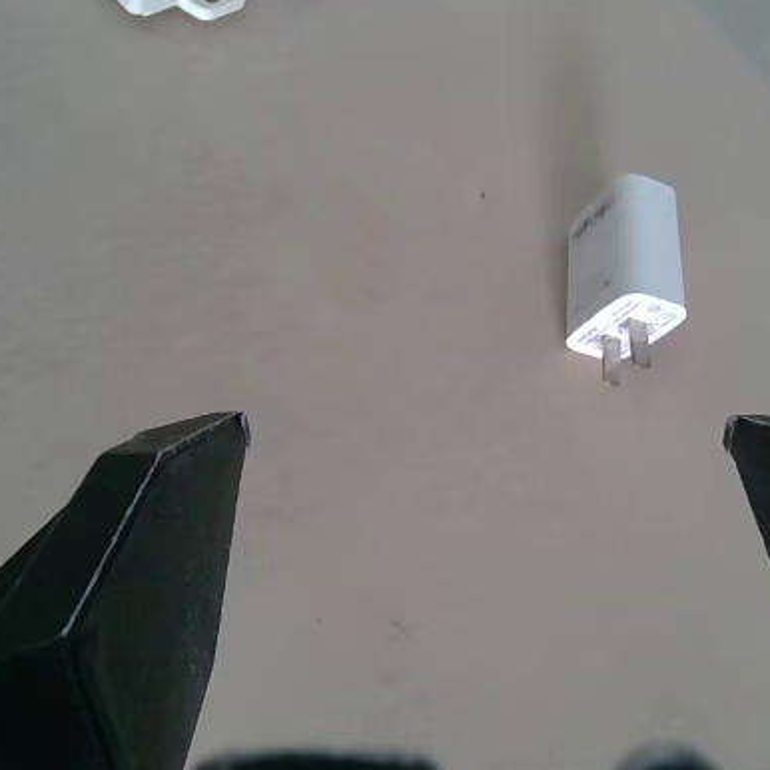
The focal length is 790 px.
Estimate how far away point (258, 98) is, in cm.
26.0
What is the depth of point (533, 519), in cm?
24.3
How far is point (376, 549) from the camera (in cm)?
21.7
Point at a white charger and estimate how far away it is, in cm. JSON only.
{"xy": [629, 274], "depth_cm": 23.8}
